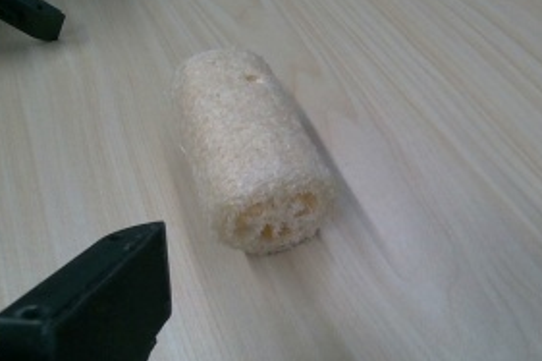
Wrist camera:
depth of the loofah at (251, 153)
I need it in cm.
~14.4 cm

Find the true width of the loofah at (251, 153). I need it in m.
~0.045 m

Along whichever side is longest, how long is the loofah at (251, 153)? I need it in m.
~0.089 m

